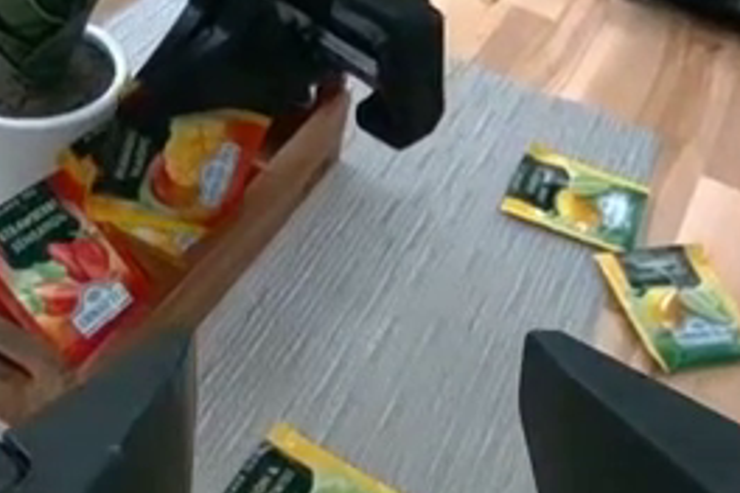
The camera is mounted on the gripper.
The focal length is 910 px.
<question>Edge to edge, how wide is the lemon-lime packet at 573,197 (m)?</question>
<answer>The lemon-lime packet at 573,197: about 0.077 meters.</answer>
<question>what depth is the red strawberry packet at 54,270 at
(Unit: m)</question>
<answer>Approximately 0.376 meters.</answer>
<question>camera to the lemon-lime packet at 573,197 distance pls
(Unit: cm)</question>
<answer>52.6 centimeters or so.</answer>
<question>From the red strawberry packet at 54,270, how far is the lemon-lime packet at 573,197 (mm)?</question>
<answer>approx 302 millimeters</answer>
